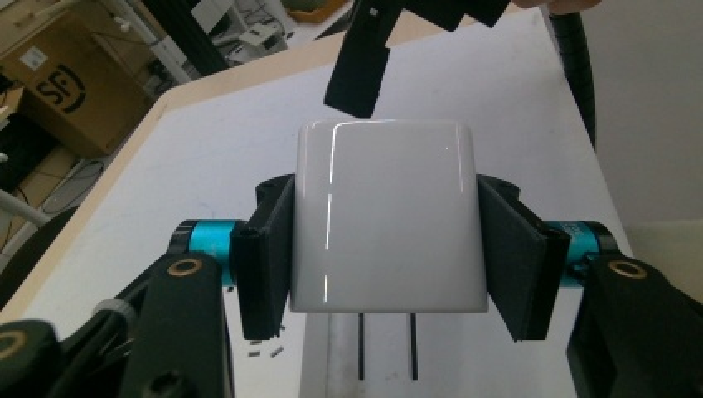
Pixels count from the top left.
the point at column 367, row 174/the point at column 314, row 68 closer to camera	the point at column 367, row 174
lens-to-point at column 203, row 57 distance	132 cm
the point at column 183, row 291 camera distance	6 cm
